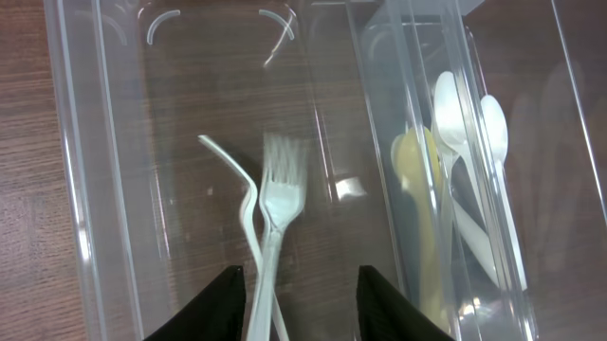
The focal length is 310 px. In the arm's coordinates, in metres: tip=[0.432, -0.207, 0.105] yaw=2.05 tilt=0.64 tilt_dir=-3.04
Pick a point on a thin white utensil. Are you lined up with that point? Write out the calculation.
Thin white utensil: pixel (248, 206)
Spot straight below the gripper: (255, 243)
Gap right in the picture ≈ -0.005 m
Gap up in the picture ≈ 0.024 m
Picture right, in the arm's axes = (cos(yaw), sin(yaw)) = (cos(2.05), sin(2.05)) = (-0.461, 0.887)
Picture up, in the arm's axes = (-sin(yaw), cos(yaw)) = (-0.887, -0.461)
Move = gap right × picture right + gap up × picture up = -0.005 × (-0.461, 0.887) + 0.024 × (-0.887, -0.461) = (-0.019, -0.015) m
New position = tip + move = (0.432, -0.207) + (-0.019, -0.015) = (0.413, -0.222) m
Length of the move = √((-0.019)² + (-0.015)²) = 0.024 m
Lined up (within 0.02 m)? 0.024 ≥ 0.02, so no
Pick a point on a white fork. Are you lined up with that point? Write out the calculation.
White fork: pixel (285, 152)
Spot straight below the gripper: (255, 243)
Gap right in the picture ≈ 0.019 m
Gap up in the picture ≈ 0.062 m
Picture right, in the arm's axes = (cos(yaw), sin(yaw)) = (cos(2.05), sin(2.05)) = (-0.461, 0.887)
Picture up, in the arm's axes = (-sin(yaw), cos(yaw)) = (-0.887, -0.461)
Move = gap right × picture right + gap up × picture up = 0.019 × (-0.461, 0.887) + 0.062 × (-0.887, -0.461) = (-0.064, -0.012) m
New position = tip + move = (0.432, -0.207) + (-0.064, -0.012) = (0.368, -0.219) m
Length of the move = √((-0.064)² + (-0.012)²) = 0.065 m
Lined up (within 0.02 m)? 0.065 ≥ 0.02, so no
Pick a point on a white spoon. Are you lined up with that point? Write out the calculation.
White spoon: pixel (496, 126)
Spot straight below the gripper: (255, 243)
Gap right in the picture ≈ 0.191 m
Gap up in the picture ≈ 0.092 m
Picture right, in the arm's axes = (cos(yaw), sin(yaw)) = (cos(2.05), sin(2.05)) = (-0.461, 0.887)
Picture up, in the arm's axes = (-sin(yaw), cos(yaw)) = (-0.887, -0.461)
Move = gap right × picture right + gap up × picture up = 0.191 × (-0.461, 0.887) + 0.092 × (-0.887, -0.461) = (-0.170, 0.127) m
New position = tip + move = (0.432, -0.207) + (-0.170, 0.127) = (0.262, -0.080) m
Length of the move = √((-0.170)² + 0.127²) = 0.212 m
Lined up (within 0.02 m)? 0.212 ≥ 0.02, so no
